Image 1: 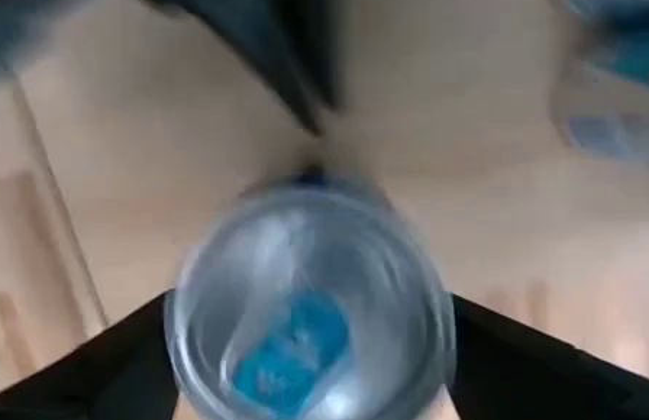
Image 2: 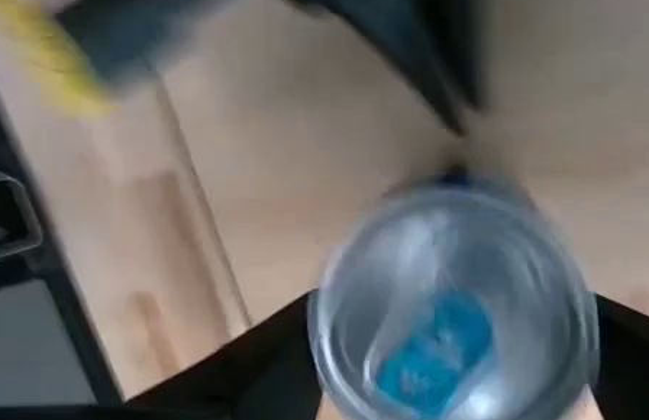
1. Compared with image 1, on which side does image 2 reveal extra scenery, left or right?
Left
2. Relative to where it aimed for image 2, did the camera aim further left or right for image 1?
Right
